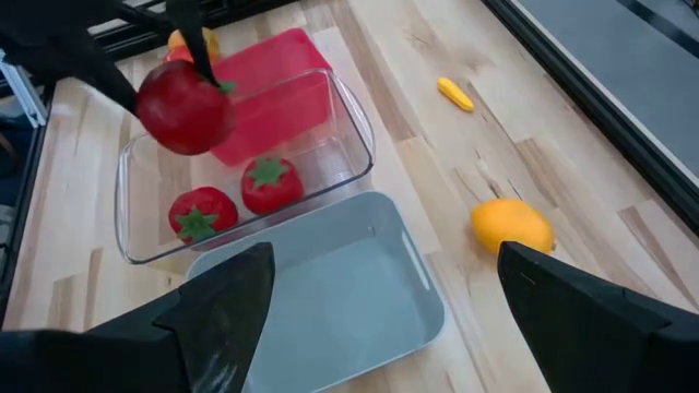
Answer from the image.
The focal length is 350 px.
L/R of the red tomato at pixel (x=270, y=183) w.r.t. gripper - Left.
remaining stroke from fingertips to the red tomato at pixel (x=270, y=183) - 24.3 centimeters.
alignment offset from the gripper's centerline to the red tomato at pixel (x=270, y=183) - 9.4 centimeters left, 5.3 centimeters down.
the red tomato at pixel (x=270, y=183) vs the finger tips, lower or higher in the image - Higher.
